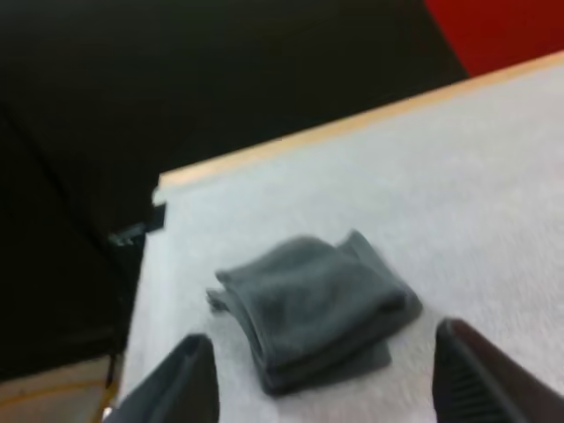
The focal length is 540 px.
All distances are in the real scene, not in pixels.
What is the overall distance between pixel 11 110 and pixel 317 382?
0.85 m

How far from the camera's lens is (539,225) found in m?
0.54

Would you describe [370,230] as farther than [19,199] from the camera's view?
No

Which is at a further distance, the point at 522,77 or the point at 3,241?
the point at 3,241

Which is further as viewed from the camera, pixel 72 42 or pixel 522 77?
pixel 72 42

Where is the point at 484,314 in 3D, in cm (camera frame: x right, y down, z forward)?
(16.7, 8.2, 47.4)

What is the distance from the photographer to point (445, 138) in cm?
69.6

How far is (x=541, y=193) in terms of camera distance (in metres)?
0.57

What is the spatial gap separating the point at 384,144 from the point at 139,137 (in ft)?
1.82

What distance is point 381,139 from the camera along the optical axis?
0.74 metres

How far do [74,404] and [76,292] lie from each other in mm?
352

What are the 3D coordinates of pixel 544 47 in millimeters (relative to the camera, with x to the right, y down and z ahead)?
(497, -345, 1073)

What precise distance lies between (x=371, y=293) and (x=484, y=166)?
0.25m

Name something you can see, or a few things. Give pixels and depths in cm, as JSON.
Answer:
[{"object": "towel", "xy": [313, 304], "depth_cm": 48.5}, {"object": "mat", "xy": [458, 176], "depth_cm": 63.1}]

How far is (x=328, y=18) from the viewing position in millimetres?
974

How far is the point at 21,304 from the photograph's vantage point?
133.2 cm

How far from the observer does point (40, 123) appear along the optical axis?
1035mm

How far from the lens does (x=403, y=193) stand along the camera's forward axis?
63.8 cm
